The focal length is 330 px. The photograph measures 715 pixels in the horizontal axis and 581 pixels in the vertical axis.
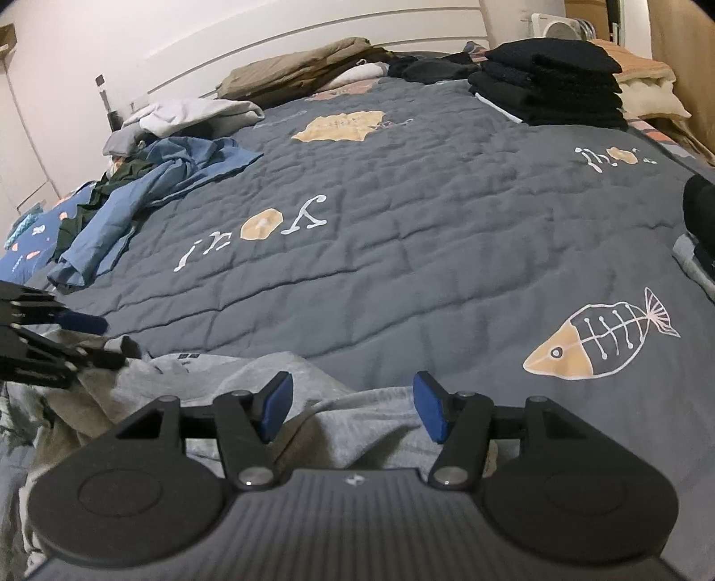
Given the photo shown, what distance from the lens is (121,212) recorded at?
1.519 ft

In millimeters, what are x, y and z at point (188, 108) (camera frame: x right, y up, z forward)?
(-495, 571, 784)

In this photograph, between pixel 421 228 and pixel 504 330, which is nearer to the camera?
pixel 504 330

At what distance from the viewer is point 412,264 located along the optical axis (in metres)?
0.276

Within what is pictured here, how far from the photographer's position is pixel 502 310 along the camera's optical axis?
0.219 metres

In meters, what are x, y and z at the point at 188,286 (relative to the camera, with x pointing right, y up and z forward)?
(-0.179, 0.014, 0.331)

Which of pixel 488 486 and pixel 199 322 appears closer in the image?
pixel 488 486

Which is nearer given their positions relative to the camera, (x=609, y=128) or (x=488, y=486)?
(x=488, y=486)

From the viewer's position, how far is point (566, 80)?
408 mm

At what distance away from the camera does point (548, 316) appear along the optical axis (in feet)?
0.666

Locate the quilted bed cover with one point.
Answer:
(402, 224)

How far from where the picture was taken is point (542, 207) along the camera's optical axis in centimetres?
29.0

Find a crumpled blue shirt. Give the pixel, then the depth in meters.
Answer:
(147, 201), 0.513 meters

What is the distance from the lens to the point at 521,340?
0.197 m

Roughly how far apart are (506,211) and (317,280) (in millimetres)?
196

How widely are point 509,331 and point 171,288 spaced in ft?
1.106

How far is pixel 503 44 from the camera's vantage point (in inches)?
19.56

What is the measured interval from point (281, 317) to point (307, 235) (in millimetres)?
112

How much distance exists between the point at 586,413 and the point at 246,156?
69.7 cm
